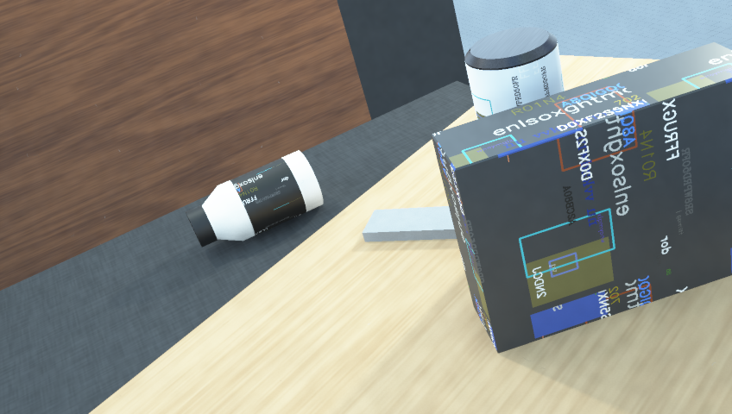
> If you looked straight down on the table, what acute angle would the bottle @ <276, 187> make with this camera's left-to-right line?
Approximately 24°.
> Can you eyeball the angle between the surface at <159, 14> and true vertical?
Approximately 0°.
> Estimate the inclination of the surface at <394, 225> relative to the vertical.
Approximately 90°.
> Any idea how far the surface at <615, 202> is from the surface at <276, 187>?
Approximately 27.5 cm.
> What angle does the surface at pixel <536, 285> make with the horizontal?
Approximately 90°.
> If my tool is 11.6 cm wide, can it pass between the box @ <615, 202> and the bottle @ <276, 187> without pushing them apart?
Yes.
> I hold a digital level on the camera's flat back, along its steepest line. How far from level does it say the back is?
Approximately 61°.
